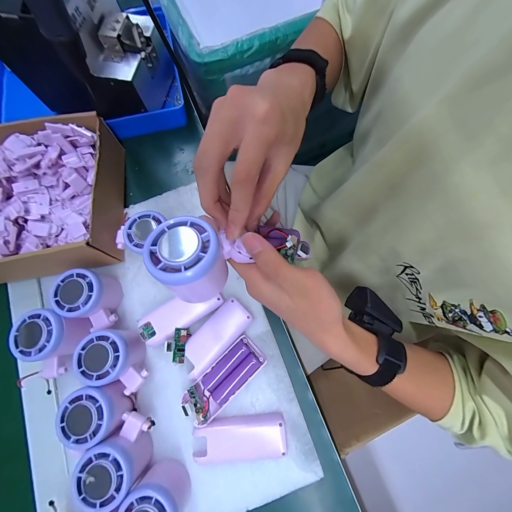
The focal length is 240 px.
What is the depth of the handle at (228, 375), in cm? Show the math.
Edge pixels: (186, 416), (256, 346)
Actual size ≈ 11.7 cm
Size in the image = √((256 - 186)² + (416 - 346)²) = 99 px
Depth = focal length × actual size / size in the image = 240 × 11.7 / 99 = 28.4 cm
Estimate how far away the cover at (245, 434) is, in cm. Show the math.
Edge pixels: (193, 444), (286, 434)
Actual size ≈ 10.6 cm
Size in the image = √((286 - 193)² + (444 - 434)²) = 94 px
Depth = focal length × actual size / size in the image = 240 × 10.6 / 94 = 27.1 cm
